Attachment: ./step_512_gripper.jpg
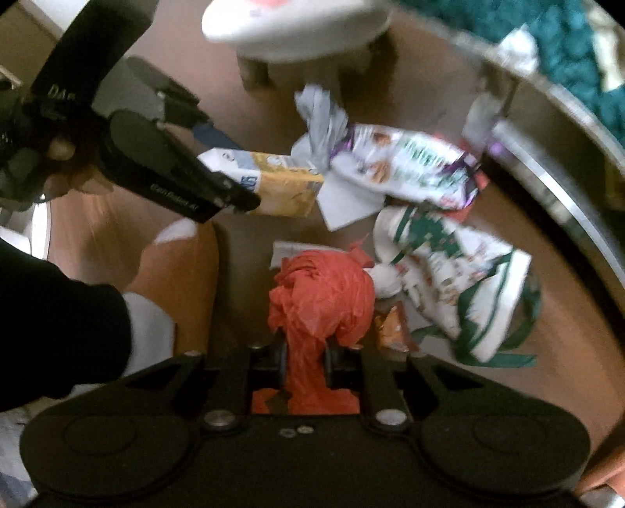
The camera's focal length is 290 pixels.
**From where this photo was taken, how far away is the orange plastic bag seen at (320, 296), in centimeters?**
~12.4 cm

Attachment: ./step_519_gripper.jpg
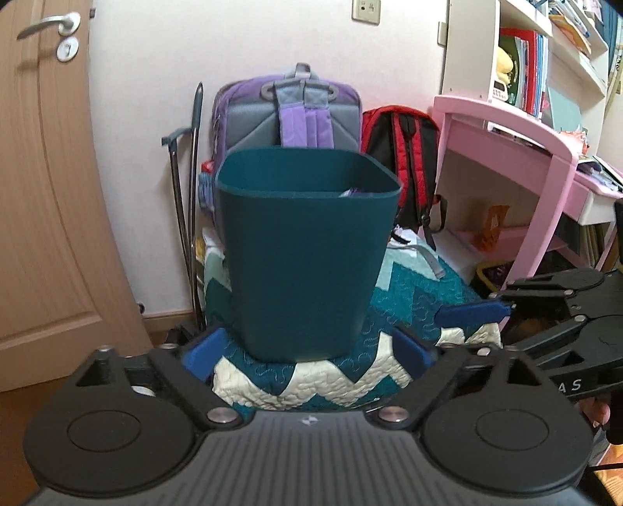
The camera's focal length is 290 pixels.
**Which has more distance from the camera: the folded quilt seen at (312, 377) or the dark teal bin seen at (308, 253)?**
the folded quilt

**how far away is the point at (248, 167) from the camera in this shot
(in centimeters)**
~44.8 cm

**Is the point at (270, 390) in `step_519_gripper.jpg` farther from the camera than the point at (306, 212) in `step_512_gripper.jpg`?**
yes

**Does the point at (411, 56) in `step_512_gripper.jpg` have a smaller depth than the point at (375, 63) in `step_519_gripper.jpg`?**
yes

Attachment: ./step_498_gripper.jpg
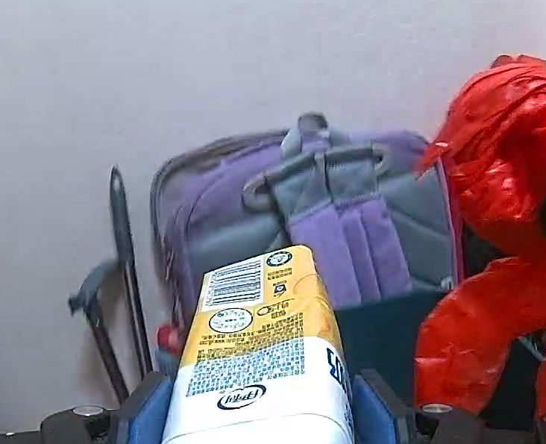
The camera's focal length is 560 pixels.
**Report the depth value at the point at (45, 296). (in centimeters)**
~67.6 cm

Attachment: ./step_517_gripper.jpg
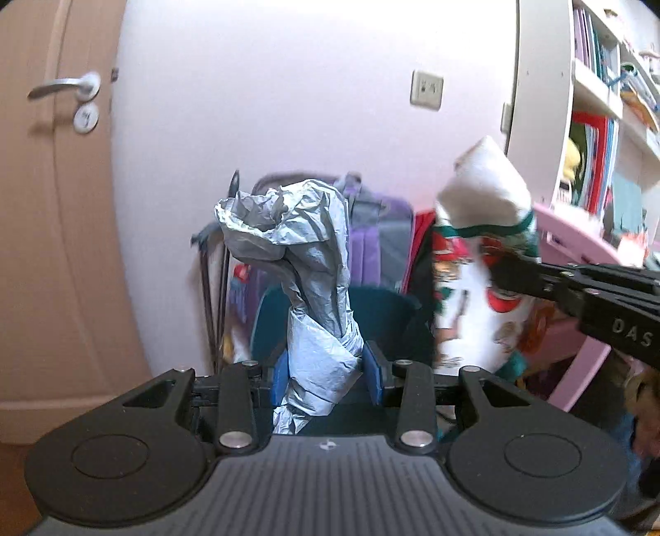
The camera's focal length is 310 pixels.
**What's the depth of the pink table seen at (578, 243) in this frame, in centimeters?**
~47.1 cm

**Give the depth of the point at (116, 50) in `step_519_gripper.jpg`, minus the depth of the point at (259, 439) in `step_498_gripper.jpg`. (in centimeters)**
32.7 cm

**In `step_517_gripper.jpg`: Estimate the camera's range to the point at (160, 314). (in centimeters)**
~72.2 cm

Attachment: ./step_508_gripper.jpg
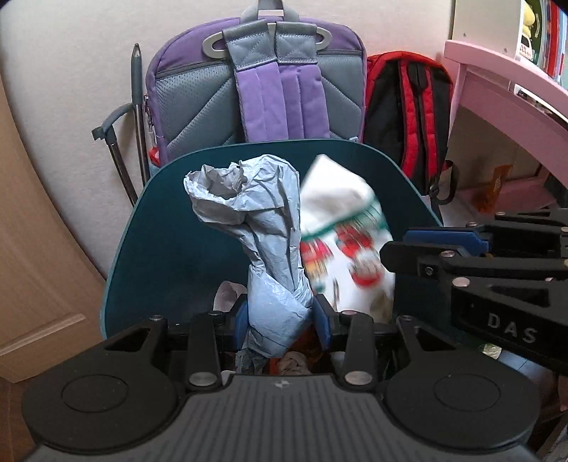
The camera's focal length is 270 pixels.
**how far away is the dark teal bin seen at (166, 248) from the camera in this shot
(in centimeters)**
~22.3 cm

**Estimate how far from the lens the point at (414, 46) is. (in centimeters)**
~43.3 cm

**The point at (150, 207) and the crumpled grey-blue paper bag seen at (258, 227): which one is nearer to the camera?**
the crumpled grey-blue paper bag seen at (258, 227)

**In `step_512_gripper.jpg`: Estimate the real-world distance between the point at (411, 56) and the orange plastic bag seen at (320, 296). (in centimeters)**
~48.3 cm

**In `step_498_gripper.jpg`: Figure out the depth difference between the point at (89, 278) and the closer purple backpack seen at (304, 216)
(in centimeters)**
~13.1 cm

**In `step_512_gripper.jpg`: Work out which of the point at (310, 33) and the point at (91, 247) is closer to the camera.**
the point at (310, 33)

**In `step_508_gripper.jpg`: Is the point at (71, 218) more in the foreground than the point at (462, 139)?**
yes

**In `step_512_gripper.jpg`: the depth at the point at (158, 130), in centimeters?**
~12.6 cm

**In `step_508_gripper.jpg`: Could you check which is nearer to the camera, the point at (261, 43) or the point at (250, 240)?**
the point at (250, 240)

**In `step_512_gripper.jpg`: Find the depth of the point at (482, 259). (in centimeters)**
~26.0 cm

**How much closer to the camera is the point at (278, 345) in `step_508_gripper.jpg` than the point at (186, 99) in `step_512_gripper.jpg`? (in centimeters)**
4.1 cm

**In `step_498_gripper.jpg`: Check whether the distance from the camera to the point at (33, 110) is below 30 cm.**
no

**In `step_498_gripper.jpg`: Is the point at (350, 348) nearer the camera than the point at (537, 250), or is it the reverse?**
the point at (537, 250)

